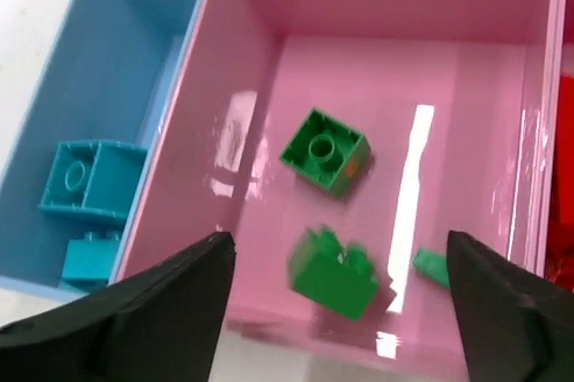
TCP to the blue plastic bin at (107,83) along tool axis (meters)	0.129
the blue plastic bin at (107,83) left-right relation to gripper	left
the central pink bin at (423,42) or the green brick at (326,150) nearest fingertips	green brick
